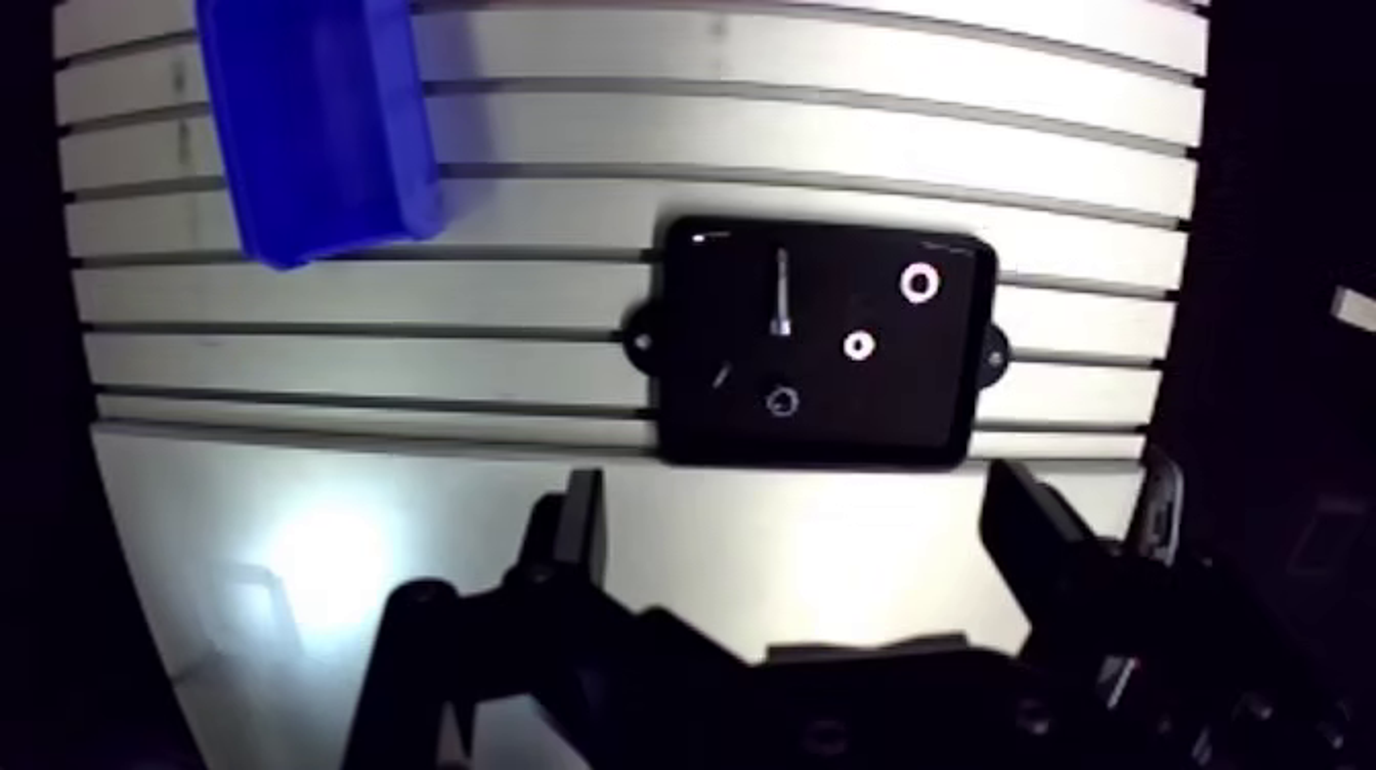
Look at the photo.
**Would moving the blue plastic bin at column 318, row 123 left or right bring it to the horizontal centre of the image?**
right

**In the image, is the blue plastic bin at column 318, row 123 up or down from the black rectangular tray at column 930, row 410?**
up

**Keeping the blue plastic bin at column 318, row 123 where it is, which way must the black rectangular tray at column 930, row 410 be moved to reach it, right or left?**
left

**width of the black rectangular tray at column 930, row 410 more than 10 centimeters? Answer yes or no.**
yes

